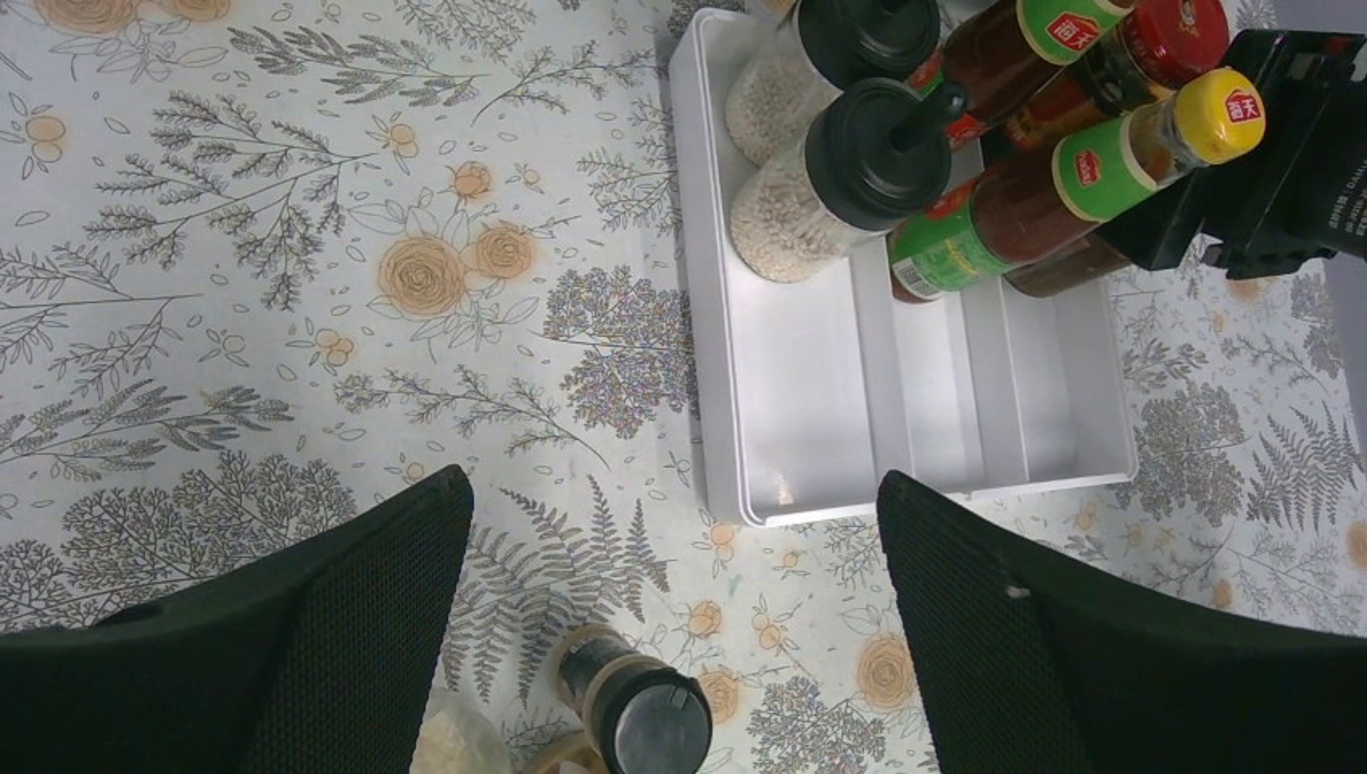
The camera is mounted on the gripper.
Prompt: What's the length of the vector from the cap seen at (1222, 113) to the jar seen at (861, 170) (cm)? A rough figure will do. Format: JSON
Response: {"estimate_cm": 13}

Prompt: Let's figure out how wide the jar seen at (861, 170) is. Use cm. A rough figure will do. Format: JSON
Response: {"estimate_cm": 6}

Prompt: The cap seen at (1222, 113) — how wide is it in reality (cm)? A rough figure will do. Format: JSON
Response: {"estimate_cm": 3}

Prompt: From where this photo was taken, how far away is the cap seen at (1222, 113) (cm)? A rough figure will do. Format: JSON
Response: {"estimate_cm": 25}

